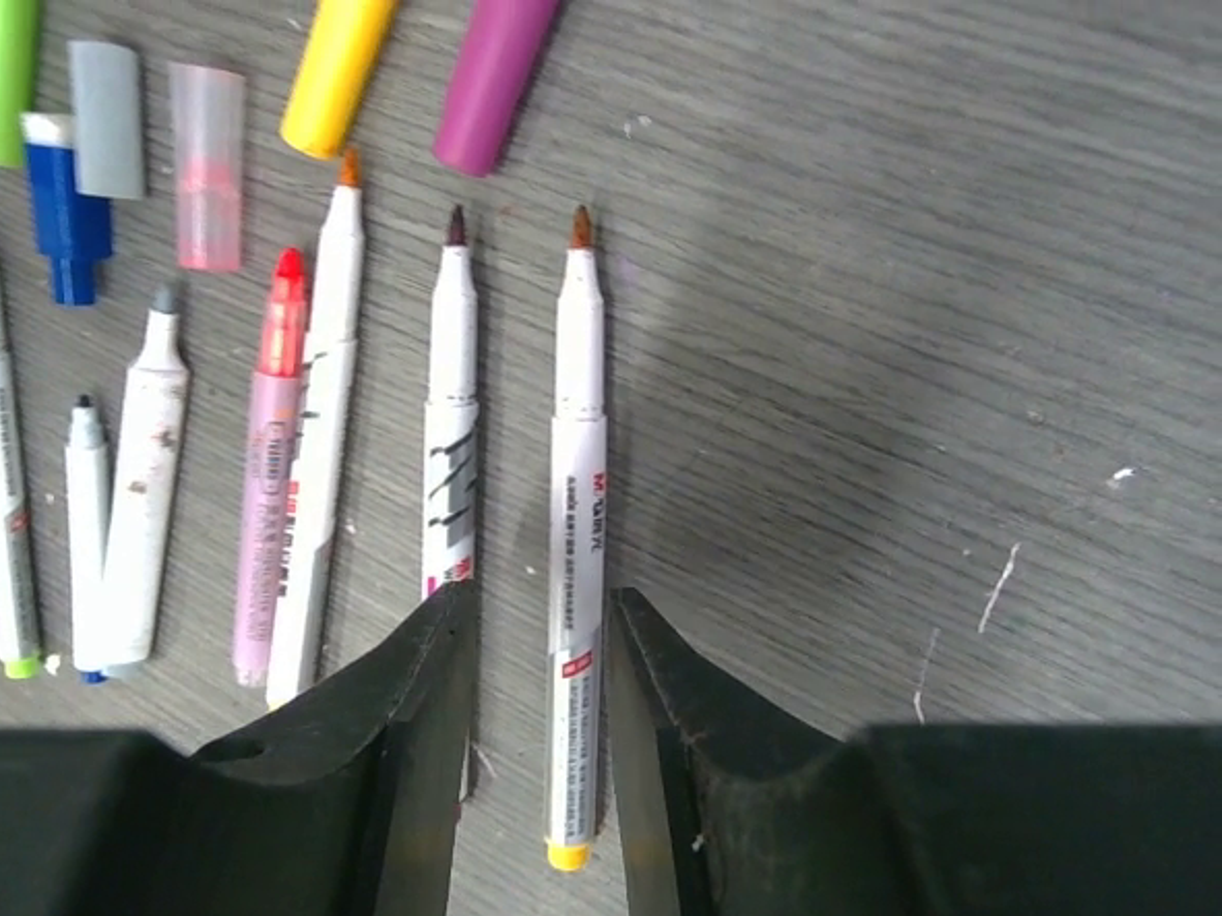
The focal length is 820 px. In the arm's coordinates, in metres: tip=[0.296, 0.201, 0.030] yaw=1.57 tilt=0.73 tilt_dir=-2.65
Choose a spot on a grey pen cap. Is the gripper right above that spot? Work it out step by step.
Grey pen cap: at (102, 71)
Where the gripper would land: (554, 589)
Offset right in the picture: about -0.099 m
Offset up in the picture: about 0.101 m
Picture right, in the arm's axes = (cos(yaw), sin(yaw)) = (cos(1.57), sin(1.57)) = (0.001, 1.000)
Picture up, in the arm's axes = (-sin(yaw), cos(yaw)) = (-1.000, 0.001)
Move = offset right * picture right + offset up * picture up = -0.099 * (0.001, 1.000) + 0.101 * (-1.000, 0.001) = (-0.101, -0.099) m
Goal = tip + move = (0.296, 0.201) + (-0.101, -0.099) = (0.195, 0.102) m
Distance to move = sqrt((-0.101)^2 + (-0.099)^2) = 0.141 m
Lined up (within 0.02 m)? 0.141 >= 0.02, so no
